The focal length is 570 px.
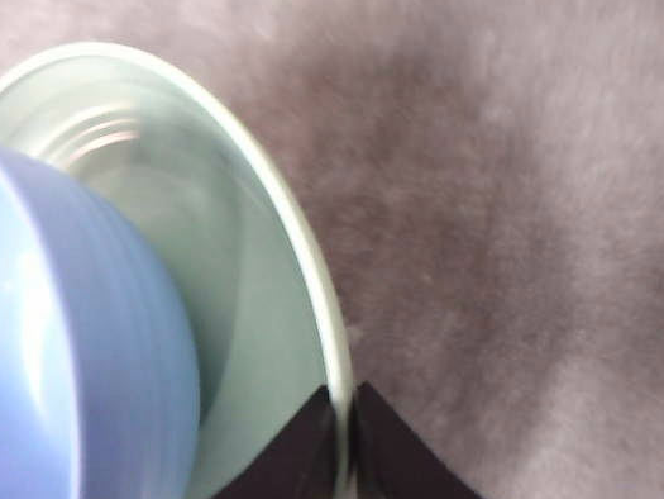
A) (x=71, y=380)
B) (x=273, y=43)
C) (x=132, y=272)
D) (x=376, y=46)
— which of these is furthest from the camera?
(x=273, y=43)

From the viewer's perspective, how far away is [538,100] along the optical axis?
18.5 cm

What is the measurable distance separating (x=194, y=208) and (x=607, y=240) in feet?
0.394

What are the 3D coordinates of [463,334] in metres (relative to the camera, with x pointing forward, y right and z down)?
(0.180, 0.042, 0.027)

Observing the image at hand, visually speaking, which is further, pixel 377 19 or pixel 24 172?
pixel 377 19

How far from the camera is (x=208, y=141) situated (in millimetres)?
157

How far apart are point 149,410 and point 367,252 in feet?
0.349

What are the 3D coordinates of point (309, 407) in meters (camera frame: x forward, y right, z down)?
(0.108, -0.004, 0.030)

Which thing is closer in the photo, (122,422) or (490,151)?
(122,422)

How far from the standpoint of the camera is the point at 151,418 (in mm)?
119

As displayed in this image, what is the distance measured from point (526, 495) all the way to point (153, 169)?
0.474 ft

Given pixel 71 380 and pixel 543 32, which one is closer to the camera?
pixel 71 380

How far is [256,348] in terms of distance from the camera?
5.98 inches

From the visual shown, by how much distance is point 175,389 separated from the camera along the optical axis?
13.0 cm

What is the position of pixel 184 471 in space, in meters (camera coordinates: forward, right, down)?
(0.136, -0.035, 0.053)

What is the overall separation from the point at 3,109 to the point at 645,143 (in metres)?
0.193

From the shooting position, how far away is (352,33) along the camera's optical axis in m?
0.239

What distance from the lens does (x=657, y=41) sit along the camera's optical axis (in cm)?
16.8

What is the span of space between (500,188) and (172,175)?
0.103 metres

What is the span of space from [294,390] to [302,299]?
0.023 metres

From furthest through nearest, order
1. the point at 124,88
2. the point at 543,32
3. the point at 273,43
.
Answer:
the point at 273,43
the point at 543,32
the point at 124,88

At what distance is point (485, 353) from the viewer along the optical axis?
0.574 feet

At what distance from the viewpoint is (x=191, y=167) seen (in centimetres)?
16.6
